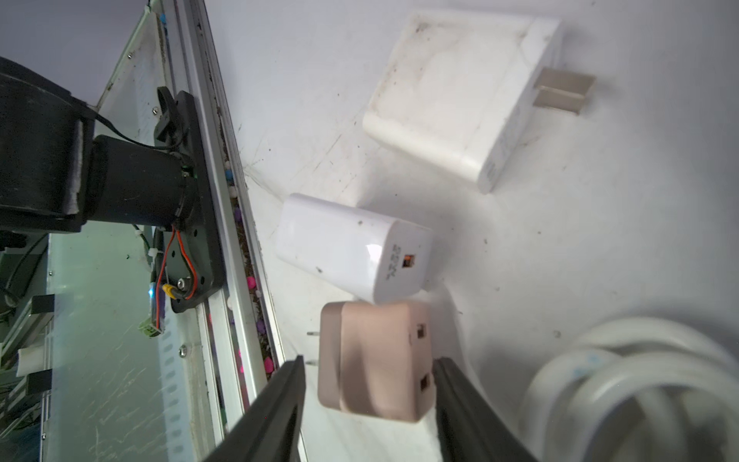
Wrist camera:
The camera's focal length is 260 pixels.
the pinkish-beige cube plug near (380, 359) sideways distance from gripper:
Right: 0.5 centimeters
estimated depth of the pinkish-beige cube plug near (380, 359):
10.1 centimeters
